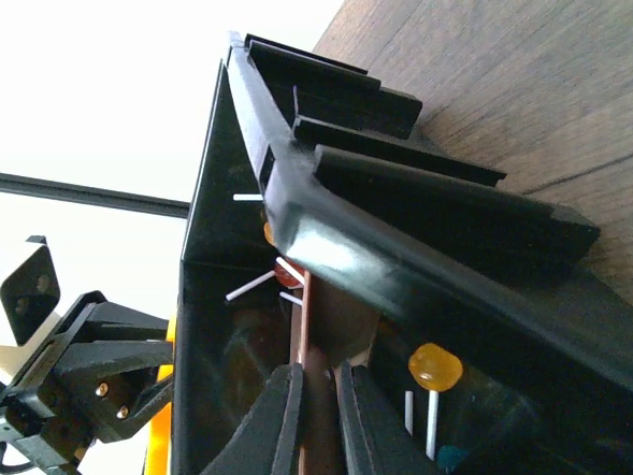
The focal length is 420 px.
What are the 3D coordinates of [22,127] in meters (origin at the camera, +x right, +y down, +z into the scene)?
(-0.395, -0.148, 0.554)

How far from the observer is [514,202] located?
0.255 ft

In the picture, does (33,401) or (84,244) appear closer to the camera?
(33,401)

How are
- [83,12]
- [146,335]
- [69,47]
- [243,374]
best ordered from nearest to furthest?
1. [243,374]
2. [146,335]
3. [83,12]
4. [69,47]

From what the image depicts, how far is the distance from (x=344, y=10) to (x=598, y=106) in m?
0.209

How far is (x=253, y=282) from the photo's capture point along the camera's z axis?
0.694ft

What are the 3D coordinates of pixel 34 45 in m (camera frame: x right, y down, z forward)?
(-0.263, -0.179, 0.386)

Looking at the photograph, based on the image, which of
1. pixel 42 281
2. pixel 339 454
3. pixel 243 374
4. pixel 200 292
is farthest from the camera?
pixel 42 281

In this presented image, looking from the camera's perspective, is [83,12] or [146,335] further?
[83,12]

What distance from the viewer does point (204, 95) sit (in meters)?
0.460

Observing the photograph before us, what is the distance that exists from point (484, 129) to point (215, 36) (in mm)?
306

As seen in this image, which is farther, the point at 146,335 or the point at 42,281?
the point at 146,335

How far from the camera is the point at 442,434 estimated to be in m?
0.131

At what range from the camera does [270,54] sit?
13.5cm

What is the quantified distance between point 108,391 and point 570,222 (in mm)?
247

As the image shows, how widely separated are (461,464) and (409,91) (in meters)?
0.142

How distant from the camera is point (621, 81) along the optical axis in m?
0.096

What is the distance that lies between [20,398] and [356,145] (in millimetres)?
228

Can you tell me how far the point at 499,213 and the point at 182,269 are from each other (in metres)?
0.166

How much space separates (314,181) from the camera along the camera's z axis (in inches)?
2.36

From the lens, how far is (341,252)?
0.054m

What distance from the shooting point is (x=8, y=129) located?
1.849 ft

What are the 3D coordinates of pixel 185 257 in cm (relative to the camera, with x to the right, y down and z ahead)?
(-6.6, 1.0, 21.2)
